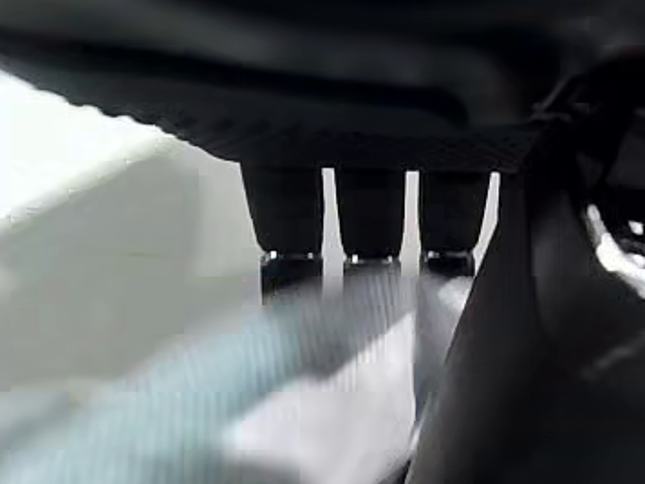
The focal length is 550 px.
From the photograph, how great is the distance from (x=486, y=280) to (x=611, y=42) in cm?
3.1

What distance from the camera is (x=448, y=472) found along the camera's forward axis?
0.077 meters

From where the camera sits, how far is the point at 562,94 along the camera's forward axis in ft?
0.195

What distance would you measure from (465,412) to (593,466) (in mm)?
18

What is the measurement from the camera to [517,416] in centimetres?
6.3

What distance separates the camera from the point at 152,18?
59 mm

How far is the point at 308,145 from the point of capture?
80 millimetres

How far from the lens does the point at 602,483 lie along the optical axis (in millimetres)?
61

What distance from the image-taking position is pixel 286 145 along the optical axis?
0.266ft

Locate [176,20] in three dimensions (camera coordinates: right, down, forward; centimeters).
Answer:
(-1.4, -2.2, 5.9)

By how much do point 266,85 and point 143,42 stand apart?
0.012 m

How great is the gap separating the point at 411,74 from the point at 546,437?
0.149 feet

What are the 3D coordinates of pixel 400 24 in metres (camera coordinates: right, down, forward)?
(0.008, -0.021, 0.054)

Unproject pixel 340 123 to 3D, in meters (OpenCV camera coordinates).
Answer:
(0.002, -0.015, 0.070)

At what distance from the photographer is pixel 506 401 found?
64mm

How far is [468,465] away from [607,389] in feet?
0.081

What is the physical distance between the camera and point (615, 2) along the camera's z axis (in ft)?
0.160
